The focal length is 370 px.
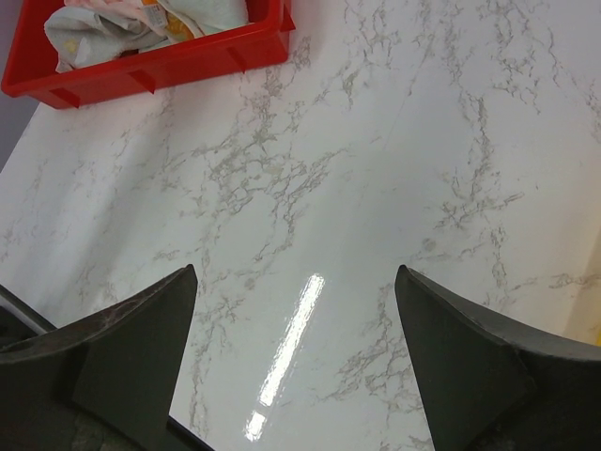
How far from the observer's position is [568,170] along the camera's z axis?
1.100ft

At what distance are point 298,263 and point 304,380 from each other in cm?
11.8

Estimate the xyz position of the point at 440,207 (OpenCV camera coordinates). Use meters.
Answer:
(0.141, -0.019, 0.364)

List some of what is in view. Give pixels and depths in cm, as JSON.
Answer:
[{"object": "red tray", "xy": [169, 66], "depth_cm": 46.9}, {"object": "towels", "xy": [113, 23], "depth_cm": 49.3}]

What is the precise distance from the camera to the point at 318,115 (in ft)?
1.429

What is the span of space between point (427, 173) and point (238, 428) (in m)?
0.326

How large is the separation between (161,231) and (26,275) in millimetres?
236

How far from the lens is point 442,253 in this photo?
35.3cm

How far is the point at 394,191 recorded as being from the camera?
0.383 m

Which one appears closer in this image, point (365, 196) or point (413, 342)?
point (413, 342)

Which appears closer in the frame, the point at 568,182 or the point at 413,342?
the point at 413,342

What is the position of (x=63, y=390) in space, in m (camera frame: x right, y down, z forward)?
(-0.043, 0.030, 0.067)

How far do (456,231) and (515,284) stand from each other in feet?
0.223

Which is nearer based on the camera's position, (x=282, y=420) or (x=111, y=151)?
(x=282, y=420)

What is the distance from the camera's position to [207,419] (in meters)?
0.387

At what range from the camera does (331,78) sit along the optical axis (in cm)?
44.3

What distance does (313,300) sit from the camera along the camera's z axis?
1.254ft

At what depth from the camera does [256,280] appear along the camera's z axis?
1.339 ft
